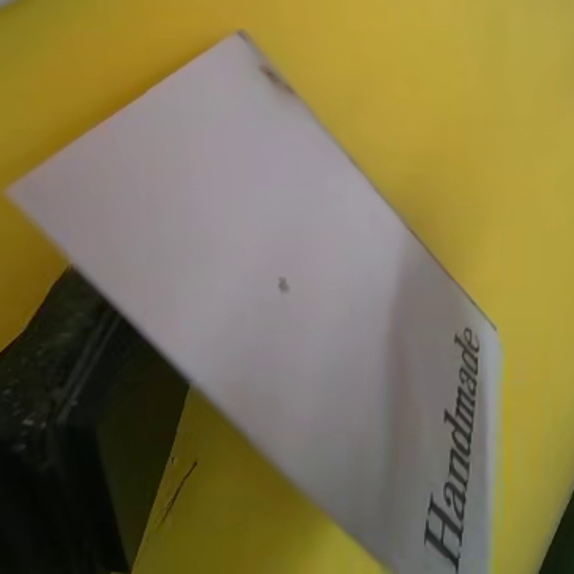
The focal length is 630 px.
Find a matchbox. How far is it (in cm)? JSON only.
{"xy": [272, 301], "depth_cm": 7.9}
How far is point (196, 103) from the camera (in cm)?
9.6
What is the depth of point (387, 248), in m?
0.113
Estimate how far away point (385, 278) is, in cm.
10.7
